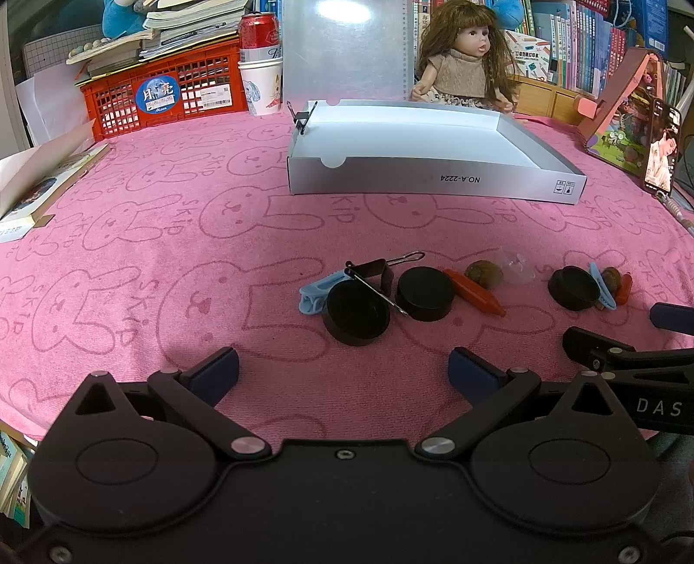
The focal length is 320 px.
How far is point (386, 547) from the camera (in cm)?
3.5
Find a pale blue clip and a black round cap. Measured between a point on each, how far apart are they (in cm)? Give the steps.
Pale blue clip: pixel (606, 298), depth ≈ 17.1 cm
Black round cap: pixel (425, 294), depth ≈ 17.6 cm
Gap in the image plane ≈ 13.8 cm
Depth gap = 17.6 − 17.1 = 0.5 cm
Straight-line distance = √(gap in the image plane² + depth gap²) = √(13.8² + 0.5²) = 13.8 cm
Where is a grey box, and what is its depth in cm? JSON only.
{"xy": [355, 145], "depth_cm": 35.1}
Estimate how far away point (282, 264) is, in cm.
20.8
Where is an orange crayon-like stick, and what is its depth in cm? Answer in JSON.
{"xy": [468, 290], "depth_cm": 17.8}
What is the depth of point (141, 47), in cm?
39.9
